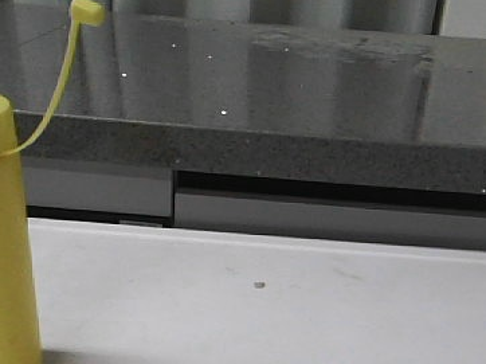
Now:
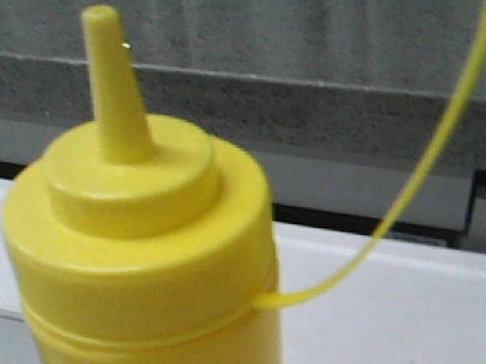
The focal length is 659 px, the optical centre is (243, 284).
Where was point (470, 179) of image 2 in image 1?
[170, 180]
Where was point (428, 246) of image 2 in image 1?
[149, 227]
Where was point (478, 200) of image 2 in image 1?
[177, 194]
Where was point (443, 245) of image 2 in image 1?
[159, 226]
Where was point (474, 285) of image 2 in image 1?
[176, 244]
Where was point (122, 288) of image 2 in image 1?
out of view
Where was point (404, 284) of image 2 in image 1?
[131, 245]
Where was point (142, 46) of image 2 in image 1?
out of view
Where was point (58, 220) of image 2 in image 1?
out of view
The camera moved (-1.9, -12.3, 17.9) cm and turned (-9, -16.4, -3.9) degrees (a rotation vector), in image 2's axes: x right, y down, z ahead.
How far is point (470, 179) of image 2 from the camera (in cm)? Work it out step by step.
Match in image 1: (170, 180)
Lens distortion: small
Corrected for the turn = (170, 180) rotated by (9, 16.4, 3.9) degrees = (373, 69)
Parallax in y = 69 - 179 = -110 px
Pixels from centre = 69 - 284 = -215 px
Depth = (focal length × move down - pixels from centre × move ahead) / parallax = (659 × (-12.3) - (-215) × 17.9) / (-110) = (-8105.7 - (-3848.5)) / (-110) = -4257.2 / (-110) = 38.7 cm
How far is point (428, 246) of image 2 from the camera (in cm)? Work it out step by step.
Match in image 1: (149, 227)
Lens distortion: small
Corrected for the turn = (149, 227) rotated by (9, 16.4, 3.9) degrees = (347, 120)
Parallax in y = 120 - 246 = -126 px
Pixels from centre = 120 - 284 = -164 px
Depth = (focal length × move down - pixels from centre × move ahead) / parallax = (659 × (-12.3) - (-164) × 17.9) / (-126) = (-8105.7 - (-2935.6)) / (-126) = -5170.1 / (-126) = 41.0 cm
